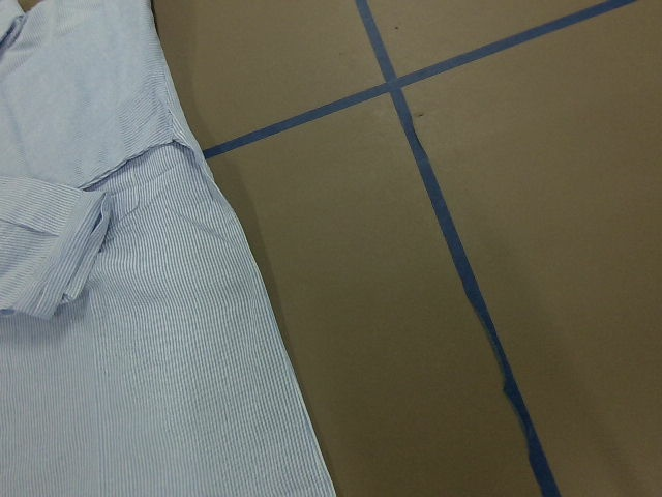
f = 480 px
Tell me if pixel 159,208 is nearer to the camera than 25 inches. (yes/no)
Yes

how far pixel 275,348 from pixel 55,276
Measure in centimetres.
19.3 centimetres

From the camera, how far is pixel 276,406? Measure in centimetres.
33.1 centimetres

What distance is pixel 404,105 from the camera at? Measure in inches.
15.5 inches

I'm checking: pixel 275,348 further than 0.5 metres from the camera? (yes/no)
No

